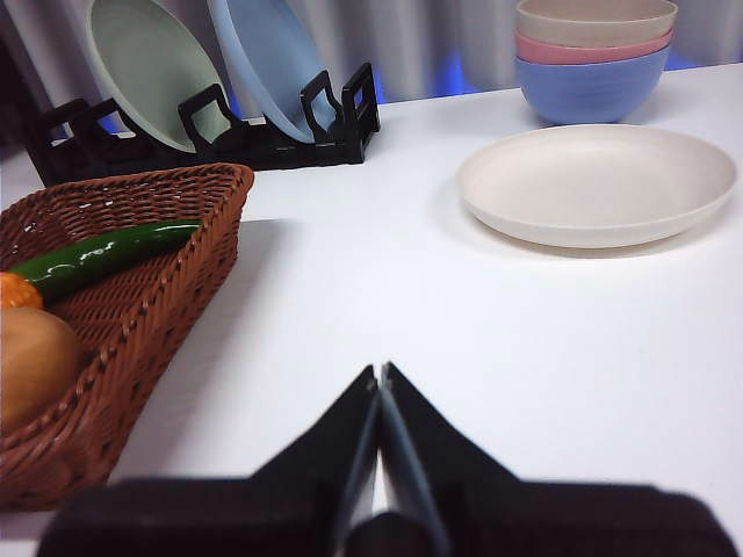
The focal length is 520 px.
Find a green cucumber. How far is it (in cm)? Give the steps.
Pixel: (105, 255)
Opposite edges: (101, 235), (115, 271)
Size in the image = √((115 - 101)² + (271 - 235)²) = 39 px
Real size ≈ 2.9 cm
Depth = focal length × real size / size in the image = 520 × 2.9 / 39 = 38.7 cm
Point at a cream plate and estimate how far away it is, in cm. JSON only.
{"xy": [598, 183], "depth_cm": 43.5}
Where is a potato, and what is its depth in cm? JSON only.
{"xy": [33, 363], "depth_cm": 24.8}
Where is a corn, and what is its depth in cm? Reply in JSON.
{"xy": [13, 289], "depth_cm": 31.1}
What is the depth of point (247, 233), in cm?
46.2
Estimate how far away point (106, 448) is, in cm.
25.0
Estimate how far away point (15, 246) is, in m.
0.392
